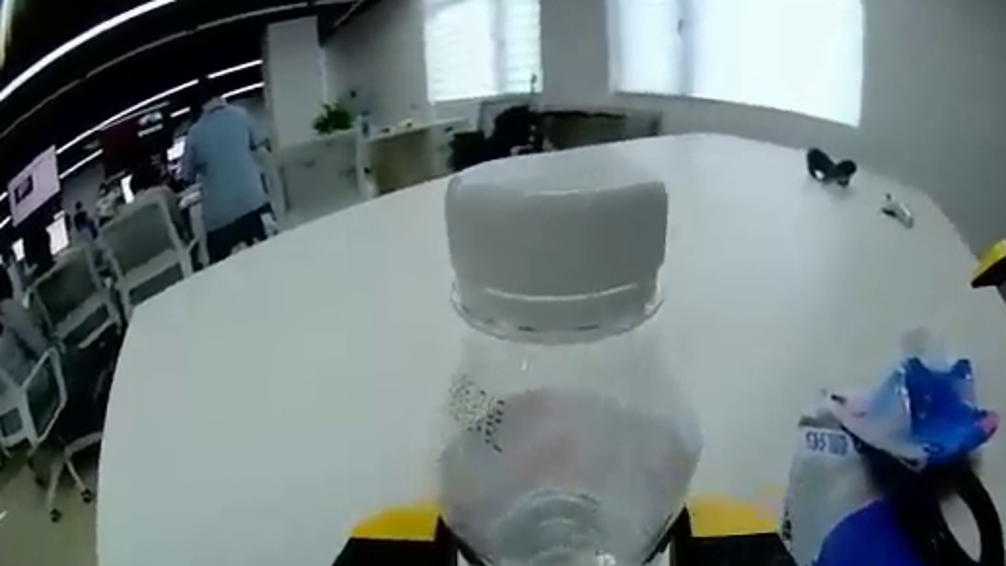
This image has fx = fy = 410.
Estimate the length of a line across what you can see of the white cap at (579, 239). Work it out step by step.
True span: about 3.1 cm
Opposite edges: (450, 242), (664, 238)
Span in the image = sqrt((664 - 450)^2 + (242 - 238)^2) = 214 px
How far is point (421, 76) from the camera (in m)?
3.816
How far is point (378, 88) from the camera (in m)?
4.385
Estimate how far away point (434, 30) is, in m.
3.401
